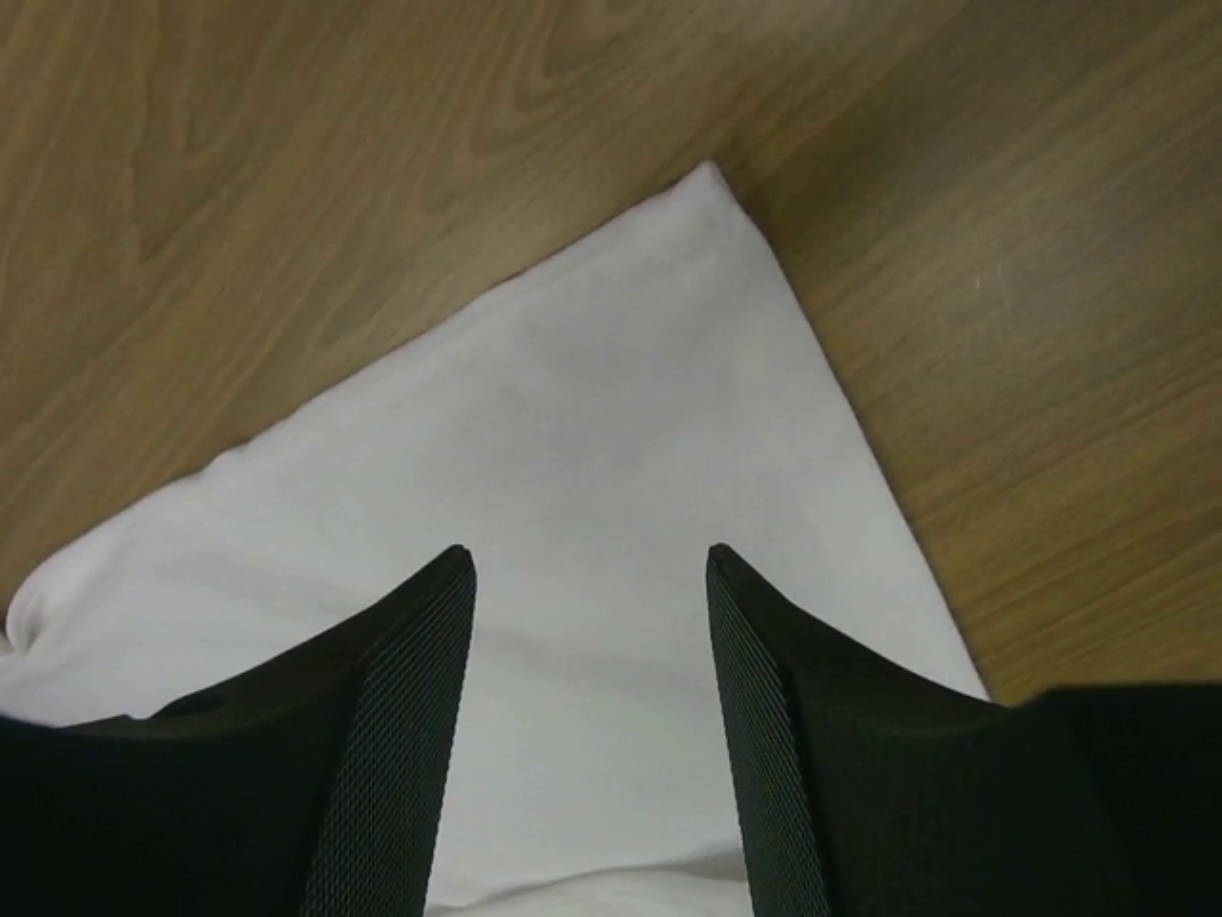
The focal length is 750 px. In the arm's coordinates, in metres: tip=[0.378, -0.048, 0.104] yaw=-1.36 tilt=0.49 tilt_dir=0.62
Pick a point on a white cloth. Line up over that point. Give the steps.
White cloth: at (634, 405)
Where the gripper would land: (654, 413)
Gap right in the picture ~ -0.006 m
Gap up in the picture ~ 0.002 m
Picture right, in the arm's axes = (cos(yaw), sin(yaw)) = (cos(-1.36), sin(-1.36)) = (0.209, -0.978)
Picture up, in the arm's axes = (-sin(yaw), cos(yaw)) = (0.978, 0.209)
Move = gap right * picture right + gap up * picture up = -0.006 * (0.209, -0.978) + 0.002 * (0.978, 0.209) = (0.001, 0.006) m
New position = tip + move = (0.378, -0.048) + (0.001, 0.006) = (0.379, -0.042) m
Length of the move = sqrt(0.001**2 + 0.006**2) = 0.006 m
Lined up to begin with (within 0.02 m)? 0.006 < 0.02, so yes
